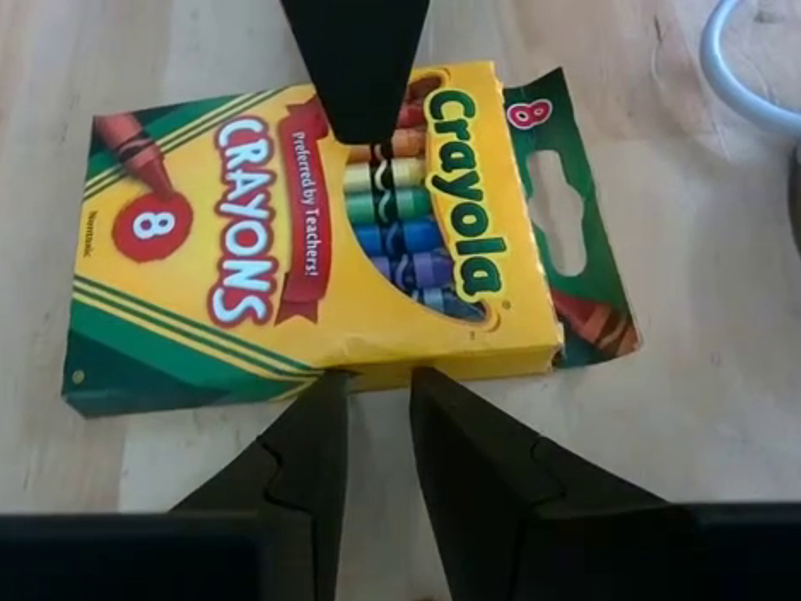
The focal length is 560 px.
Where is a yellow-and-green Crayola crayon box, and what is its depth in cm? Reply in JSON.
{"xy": [294, 255], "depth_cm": 11.3}
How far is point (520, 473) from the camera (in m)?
0.07
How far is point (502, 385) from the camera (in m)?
0.11
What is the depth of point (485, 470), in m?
0.07
